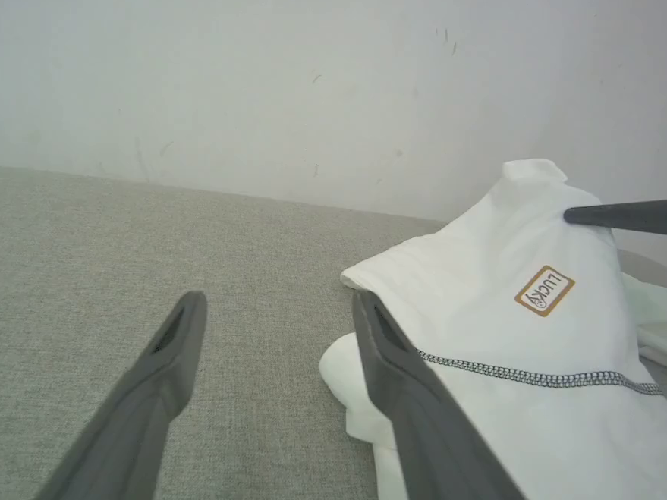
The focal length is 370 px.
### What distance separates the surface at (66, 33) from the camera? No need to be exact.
0.42 metres

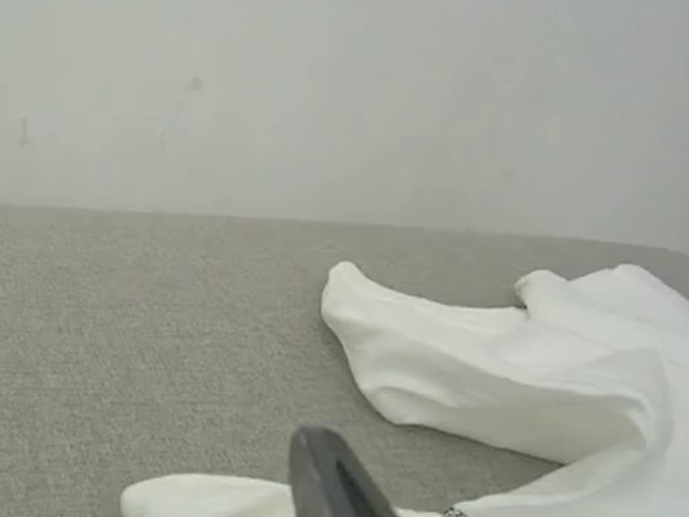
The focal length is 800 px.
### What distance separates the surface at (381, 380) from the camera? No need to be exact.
0.30 metres

